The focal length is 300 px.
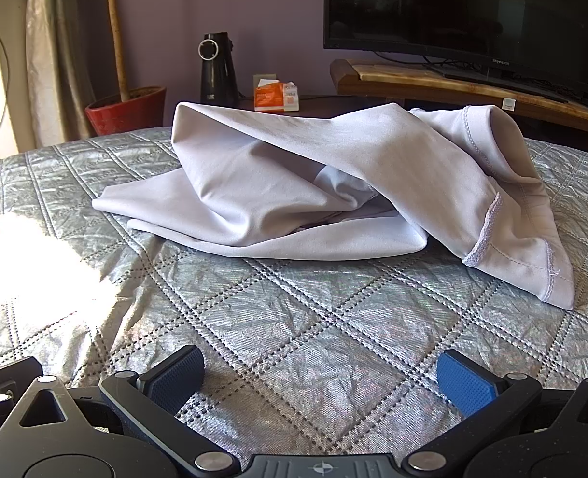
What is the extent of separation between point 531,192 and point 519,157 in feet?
0.081

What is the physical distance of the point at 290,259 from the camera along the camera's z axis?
183mm

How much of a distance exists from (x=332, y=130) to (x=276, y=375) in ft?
0.472

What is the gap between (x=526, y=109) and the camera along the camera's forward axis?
693mm

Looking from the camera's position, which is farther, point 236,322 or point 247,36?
point 247,36

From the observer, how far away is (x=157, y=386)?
0.094m

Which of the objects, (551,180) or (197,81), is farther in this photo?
(197,81)

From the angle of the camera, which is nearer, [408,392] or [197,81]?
[408,392]

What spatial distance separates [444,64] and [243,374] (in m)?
1.047

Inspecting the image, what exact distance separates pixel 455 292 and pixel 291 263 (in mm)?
91

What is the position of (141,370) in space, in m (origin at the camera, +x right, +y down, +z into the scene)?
(-0.071, 0.058, 0.134)

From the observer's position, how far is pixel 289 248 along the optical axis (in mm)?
179

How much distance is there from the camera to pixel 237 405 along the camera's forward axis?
0.393ft

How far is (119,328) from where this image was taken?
0.508ft

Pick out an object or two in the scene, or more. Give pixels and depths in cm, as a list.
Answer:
- pale lilac garment (324, 189): 19.9 cm

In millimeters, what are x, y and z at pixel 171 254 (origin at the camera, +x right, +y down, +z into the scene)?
(-77, 8, 204)

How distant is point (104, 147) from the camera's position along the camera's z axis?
1.277 ft

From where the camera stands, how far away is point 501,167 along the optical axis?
0.560 ft
